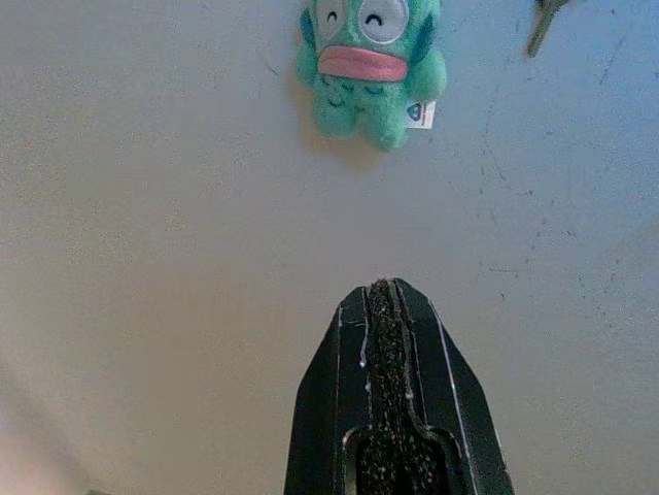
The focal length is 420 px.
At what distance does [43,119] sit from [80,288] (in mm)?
195

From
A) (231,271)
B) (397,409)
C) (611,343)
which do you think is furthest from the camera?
(231,271)

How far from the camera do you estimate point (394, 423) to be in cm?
6.7

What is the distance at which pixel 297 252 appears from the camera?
1.073 ft

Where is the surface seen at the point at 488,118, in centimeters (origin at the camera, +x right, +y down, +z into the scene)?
(8.5, -7.2, 23.1)

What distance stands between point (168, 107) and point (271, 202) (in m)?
0.10

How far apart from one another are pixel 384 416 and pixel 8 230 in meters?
0.50

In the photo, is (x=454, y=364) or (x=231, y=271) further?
(x=231, y=271)

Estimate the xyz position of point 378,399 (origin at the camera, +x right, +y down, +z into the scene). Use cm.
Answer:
(0.7, 2.5, 7.0)

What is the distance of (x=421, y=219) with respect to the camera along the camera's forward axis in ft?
0.91

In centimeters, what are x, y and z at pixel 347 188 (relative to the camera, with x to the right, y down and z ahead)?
(0.9, -4.1, 28.0)

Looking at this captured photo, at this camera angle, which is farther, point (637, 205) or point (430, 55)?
point (637, 205)

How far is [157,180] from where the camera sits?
329 mm

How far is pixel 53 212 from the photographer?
1.286 feet

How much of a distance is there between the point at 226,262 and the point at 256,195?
0.08 m

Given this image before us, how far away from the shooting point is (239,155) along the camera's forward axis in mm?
292

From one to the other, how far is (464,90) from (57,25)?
10.56 inches

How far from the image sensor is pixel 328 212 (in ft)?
0.97

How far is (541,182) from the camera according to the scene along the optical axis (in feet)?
0.80

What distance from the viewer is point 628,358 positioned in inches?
11.58

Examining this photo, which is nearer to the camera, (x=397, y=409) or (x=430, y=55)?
(x=397, y=409)

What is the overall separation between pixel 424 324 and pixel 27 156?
1.324 ft

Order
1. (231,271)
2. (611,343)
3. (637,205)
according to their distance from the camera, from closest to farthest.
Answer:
(637,205), (611,343), (231,271)
